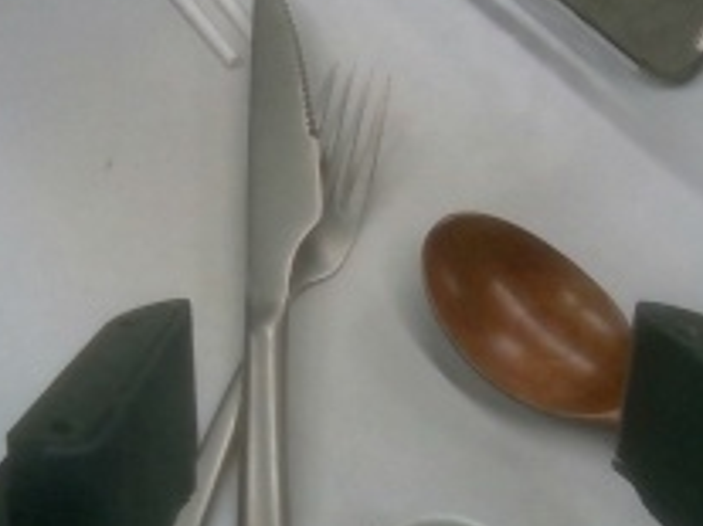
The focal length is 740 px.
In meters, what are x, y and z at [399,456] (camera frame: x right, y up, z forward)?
(0.012, -0.049, 0.186)

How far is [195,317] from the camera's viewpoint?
20.3 cm

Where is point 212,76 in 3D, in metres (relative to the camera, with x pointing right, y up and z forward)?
(-0.045, 0.061, 0.243)

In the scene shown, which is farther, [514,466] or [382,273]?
[382,273]

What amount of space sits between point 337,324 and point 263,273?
0.026 metres

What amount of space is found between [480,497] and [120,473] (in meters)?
0.129

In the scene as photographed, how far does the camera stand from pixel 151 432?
3.24 inches

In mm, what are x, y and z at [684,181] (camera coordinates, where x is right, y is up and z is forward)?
(101, 25, 227)

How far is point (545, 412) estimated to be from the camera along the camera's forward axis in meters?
0.183

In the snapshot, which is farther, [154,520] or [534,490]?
[534,490]

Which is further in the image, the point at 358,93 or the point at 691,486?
the point at 358,93

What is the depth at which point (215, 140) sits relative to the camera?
0.759 ft

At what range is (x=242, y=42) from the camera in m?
0.250

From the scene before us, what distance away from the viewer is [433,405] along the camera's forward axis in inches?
7.58

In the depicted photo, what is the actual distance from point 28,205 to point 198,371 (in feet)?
0.248

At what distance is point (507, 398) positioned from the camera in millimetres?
194

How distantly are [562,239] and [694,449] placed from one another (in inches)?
5.45

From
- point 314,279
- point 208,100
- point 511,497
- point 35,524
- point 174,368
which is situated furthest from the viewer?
point 208,100

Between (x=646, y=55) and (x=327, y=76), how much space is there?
10.3cm

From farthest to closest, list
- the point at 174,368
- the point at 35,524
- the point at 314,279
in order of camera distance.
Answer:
the point at 314,279
the point at 174,368
the point at 35,524

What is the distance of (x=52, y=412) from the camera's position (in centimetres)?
7.4

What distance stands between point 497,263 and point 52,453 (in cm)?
14.1

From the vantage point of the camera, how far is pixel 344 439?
18.8cm
